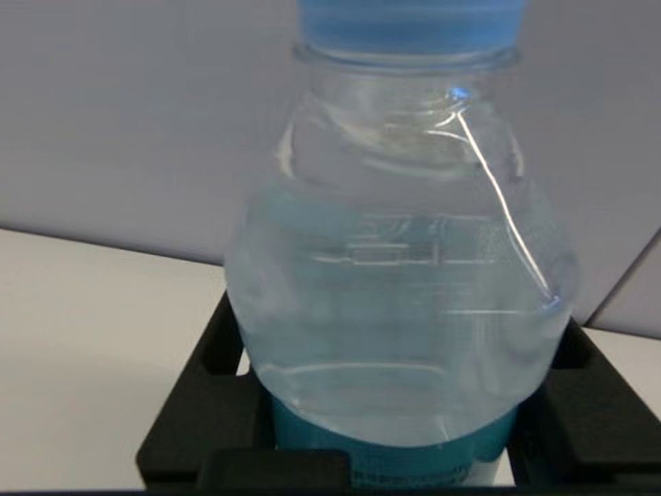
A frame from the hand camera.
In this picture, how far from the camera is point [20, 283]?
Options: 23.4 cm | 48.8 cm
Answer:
23.4 cm
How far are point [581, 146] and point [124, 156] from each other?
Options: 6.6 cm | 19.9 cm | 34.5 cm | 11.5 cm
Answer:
19.9 cm
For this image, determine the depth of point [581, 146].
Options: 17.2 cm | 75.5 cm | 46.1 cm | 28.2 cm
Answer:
17.2 cm
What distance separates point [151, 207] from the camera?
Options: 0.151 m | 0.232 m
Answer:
0.232 m
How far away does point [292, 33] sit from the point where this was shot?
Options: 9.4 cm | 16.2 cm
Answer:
16.2 cm
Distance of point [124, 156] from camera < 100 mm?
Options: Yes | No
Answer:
No
